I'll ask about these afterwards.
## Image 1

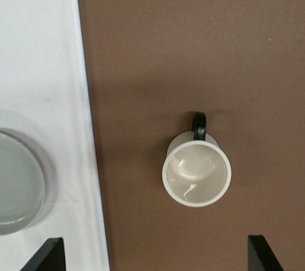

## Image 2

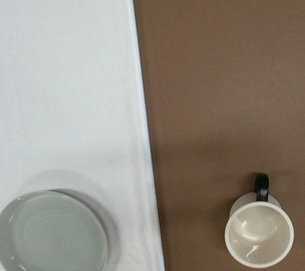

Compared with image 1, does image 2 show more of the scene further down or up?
up
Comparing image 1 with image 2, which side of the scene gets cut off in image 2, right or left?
right
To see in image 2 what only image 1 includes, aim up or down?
down
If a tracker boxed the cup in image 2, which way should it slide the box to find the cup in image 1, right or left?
left
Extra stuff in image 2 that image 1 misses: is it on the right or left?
left
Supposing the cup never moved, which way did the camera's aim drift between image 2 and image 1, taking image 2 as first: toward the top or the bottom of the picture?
the bottom
